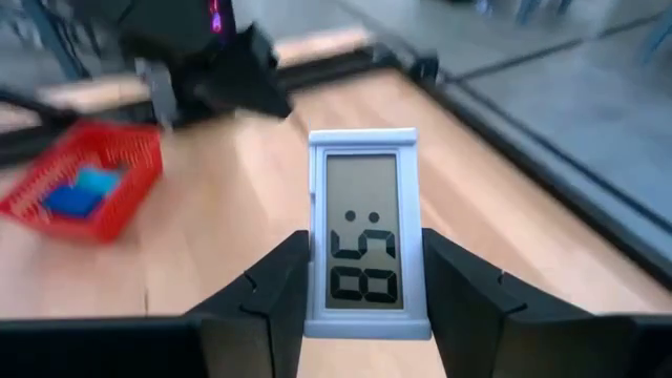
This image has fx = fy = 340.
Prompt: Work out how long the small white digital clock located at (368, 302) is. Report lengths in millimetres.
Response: 60 mm.

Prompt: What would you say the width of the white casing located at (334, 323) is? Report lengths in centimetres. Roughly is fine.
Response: 3 cm.

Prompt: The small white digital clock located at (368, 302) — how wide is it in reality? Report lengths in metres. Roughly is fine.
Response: 0.03 m.

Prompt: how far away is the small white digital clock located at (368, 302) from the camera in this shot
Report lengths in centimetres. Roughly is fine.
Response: 9 cm.

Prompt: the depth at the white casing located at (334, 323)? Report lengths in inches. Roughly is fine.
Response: 4 in.

